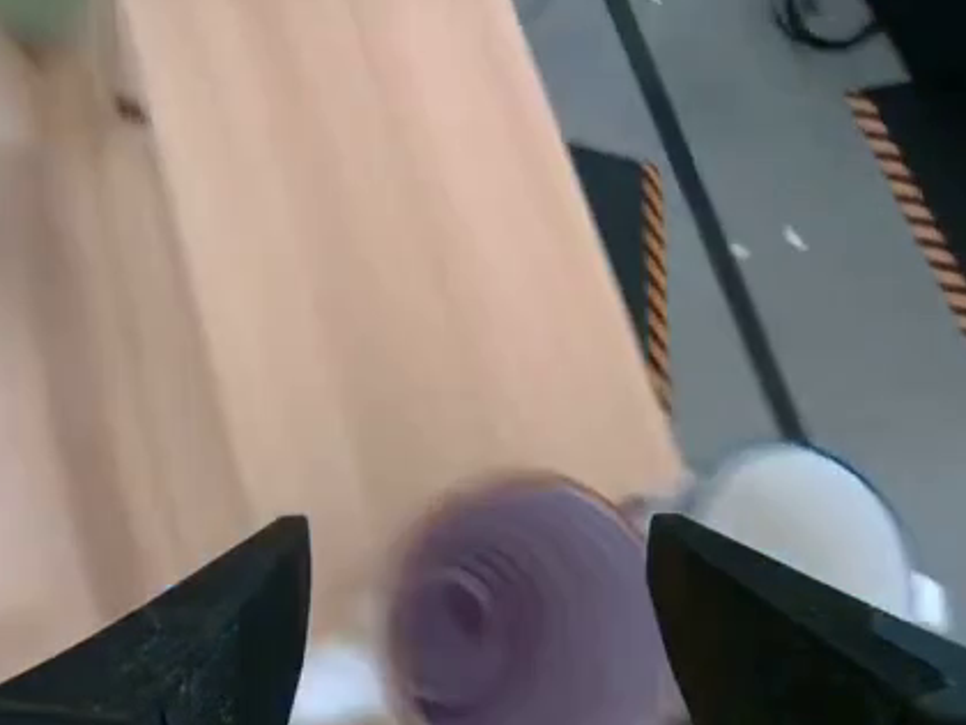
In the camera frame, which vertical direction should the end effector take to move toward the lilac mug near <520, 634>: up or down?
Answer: down
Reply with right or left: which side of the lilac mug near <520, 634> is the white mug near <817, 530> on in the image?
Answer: right
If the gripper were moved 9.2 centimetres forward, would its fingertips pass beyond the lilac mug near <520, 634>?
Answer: no
